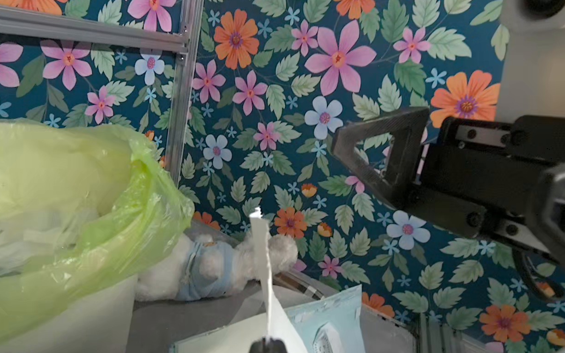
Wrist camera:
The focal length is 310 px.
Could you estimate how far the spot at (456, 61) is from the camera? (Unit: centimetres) 59.0 centimetres
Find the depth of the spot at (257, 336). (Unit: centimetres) 28.6 centimetres
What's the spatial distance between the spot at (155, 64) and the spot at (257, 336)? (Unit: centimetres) 63.4 centimetres
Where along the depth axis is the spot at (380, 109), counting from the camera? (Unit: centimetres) 66.1 centimetres
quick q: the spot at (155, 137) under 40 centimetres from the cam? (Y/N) N
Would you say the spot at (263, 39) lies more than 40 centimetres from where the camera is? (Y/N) Y
